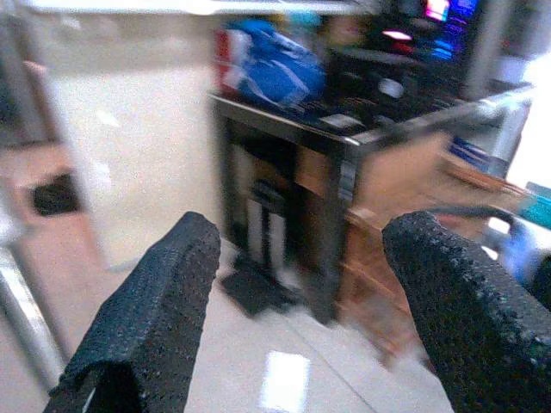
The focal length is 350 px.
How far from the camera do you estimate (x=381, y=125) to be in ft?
3.342

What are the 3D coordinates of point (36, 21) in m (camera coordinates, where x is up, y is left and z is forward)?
(0.536, 0.702, 1.021)

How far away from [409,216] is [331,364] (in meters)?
1.123

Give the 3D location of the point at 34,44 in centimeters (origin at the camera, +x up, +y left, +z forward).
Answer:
(47.8, 72.2, 104.1)

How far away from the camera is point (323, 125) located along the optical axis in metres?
1.000

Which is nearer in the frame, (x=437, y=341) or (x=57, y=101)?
(x=437, y=341)

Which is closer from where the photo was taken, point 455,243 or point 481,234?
point 455,243

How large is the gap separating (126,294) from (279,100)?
3.825 feet

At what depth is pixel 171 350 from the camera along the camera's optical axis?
0.216ft

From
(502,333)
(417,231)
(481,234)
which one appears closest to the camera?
(502,333)

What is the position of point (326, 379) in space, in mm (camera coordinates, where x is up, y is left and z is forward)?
(-532, -155, 1053)

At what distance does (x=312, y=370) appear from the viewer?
1.077m

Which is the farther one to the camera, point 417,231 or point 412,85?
point 412,85

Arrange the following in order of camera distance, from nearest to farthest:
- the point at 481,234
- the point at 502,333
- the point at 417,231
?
1. the point at 502,333
2. the point at 417,231
3. the point at 481,234

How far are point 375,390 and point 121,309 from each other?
44.86 inches

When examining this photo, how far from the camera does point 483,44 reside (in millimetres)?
1099

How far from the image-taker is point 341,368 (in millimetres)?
1078

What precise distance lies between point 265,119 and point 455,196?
664 mm

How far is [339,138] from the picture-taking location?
0.936m

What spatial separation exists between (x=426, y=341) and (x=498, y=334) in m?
0.021

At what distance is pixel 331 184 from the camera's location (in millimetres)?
1002

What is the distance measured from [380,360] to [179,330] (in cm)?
118.7

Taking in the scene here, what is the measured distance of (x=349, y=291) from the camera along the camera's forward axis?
3.729 feet
